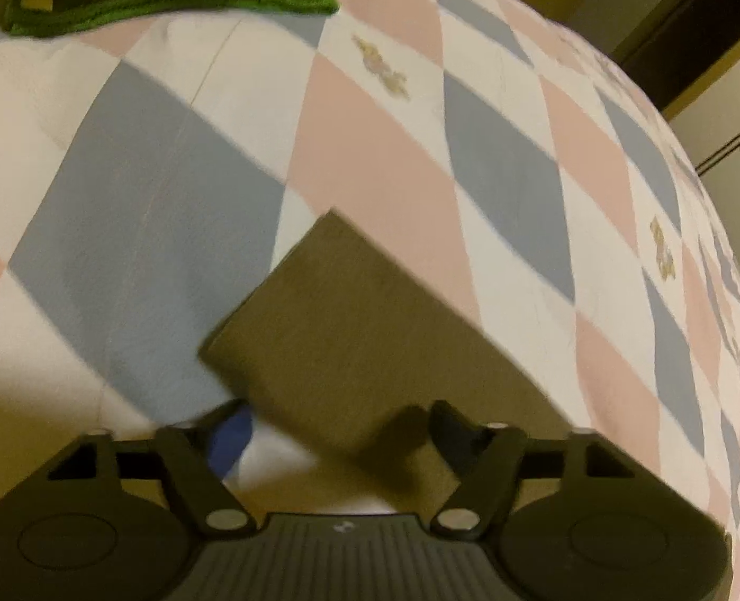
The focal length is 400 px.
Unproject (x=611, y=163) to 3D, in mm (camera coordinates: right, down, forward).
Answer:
(260, -149, 345)

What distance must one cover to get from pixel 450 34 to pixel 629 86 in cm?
64.2

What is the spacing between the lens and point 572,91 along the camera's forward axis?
0.361m

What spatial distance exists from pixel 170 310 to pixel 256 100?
13.2cm

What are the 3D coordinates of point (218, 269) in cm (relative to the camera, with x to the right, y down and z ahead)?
(-6.3, -1.4, 15.5)

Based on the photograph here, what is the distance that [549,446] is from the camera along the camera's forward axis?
88 mm

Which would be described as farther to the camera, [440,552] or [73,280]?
[73,280]

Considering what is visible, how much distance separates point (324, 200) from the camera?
19.0cm

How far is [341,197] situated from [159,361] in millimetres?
118

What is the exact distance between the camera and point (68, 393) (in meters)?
0.113

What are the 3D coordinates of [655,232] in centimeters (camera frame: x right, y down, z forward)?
(32.2, -7.9, 35.0)

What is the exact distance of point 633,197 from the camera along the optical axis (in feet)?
1.140

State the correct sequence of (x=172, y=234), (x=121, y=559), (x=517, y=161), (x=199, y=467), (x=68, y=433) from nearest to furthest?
1. (x=121, y=559)
2. (x=199, y=467)
3. (x=68, y=433)
4. (x=172, y=234)
5. (x=517, y=161)

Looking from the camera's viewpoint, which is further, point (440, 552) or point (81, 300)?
point (81, 300)

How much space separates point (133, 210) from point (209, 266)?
4.6 centimetres

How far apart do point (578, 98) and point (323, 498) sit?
461 mm

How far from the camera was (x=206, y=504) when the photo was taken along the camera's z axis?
0.060 meters

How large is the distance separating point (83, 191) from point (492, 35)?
0.420m

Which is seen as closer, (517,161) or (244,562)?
(244,562)

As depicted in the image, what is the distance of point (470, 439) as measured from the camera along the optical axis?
108 millimetres

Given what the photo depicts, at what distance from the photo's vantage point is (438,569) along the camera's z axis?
47mm

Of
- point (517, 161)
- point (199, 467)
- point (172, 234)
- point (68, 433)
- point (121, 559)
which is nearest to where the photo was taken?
point (121, 559)

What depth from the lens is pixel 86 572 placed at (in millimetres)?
36
